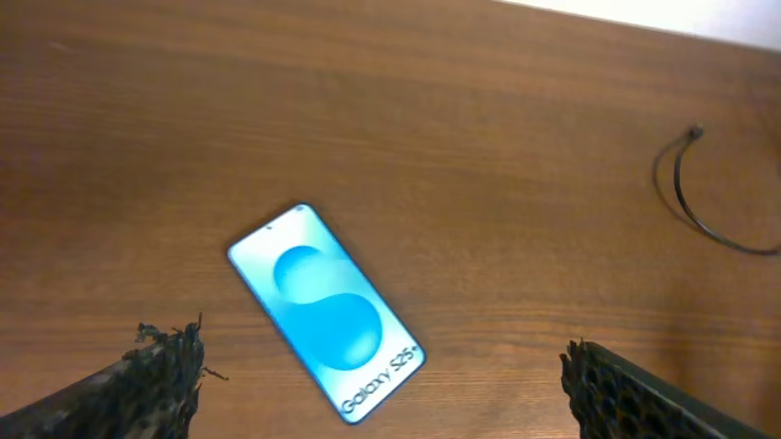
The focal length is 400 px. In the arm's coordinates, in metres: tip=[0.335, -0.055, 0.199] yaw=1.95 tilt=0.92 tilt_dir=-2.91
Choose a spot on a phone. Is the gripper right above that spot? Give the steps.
Phone: pixel (356, 348)
Where the gripper would land: (334, 391)
Offset right in the picture: about 0.014 m
Offset up in the picture: about 0.030 m
Picture right, in the arm's axes = (cos(yaw), sin(yaw)) = (cos(1.95), sin(1.95)) = (-0.370, 0.929)
Picture up, in the arm's axes = (-sin(yaw), cos(yaw)) = (-0.929, -0.370)
Move = offset right * picture right + offset up * picture up = 0.014 * (-0.370, 0.929) + 0.030 * (-0.929, -0.370) = (-0.033, 0.002) m
Goal = tip + move = (0.335, -0.055) + (-0.033, 0.002) = (0.302, -0.053) m
Distance to move = sqrt((-0.033)^2 + 0.002^2) = 0.033 m
Lined up (within 0.02 m)? 0.033 >= 0.02, so no
